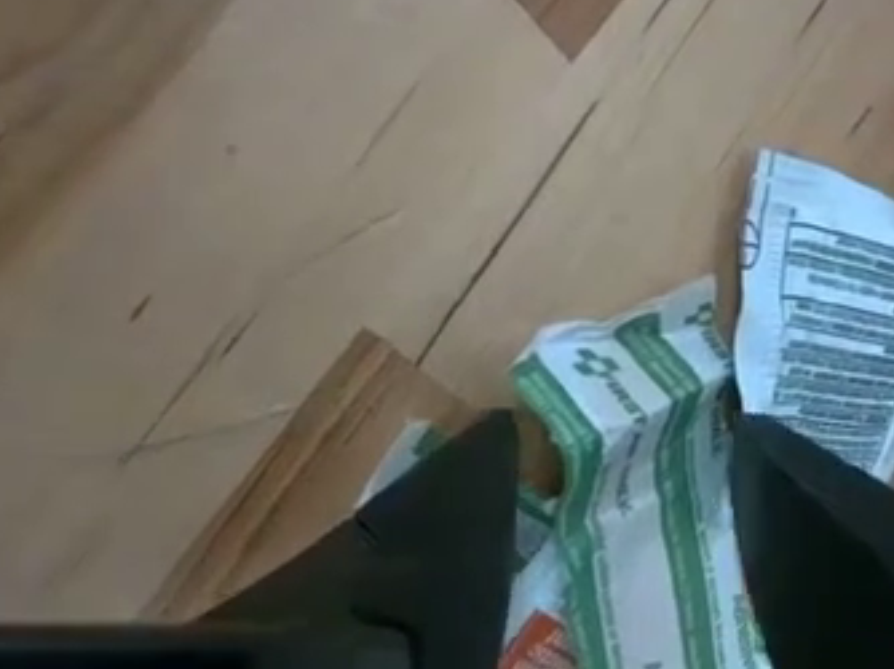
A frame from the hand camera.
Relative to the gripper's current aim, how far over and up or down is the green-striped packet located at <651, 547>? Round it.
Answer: 0.00 meters right, 0.02 meters down
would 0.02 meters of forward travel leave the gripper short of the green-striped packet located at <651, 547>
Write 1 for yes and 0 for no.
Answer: 0
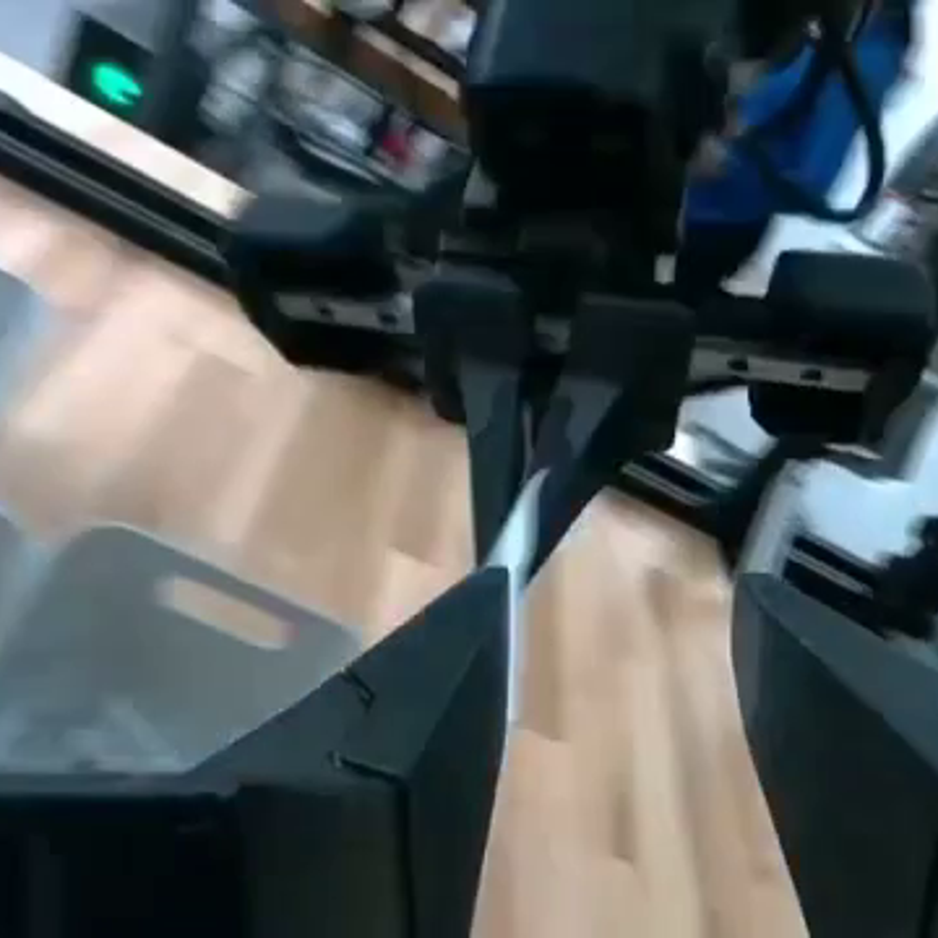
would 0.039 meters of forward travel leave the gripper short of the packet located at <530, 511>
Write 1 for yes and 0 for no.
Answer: 1
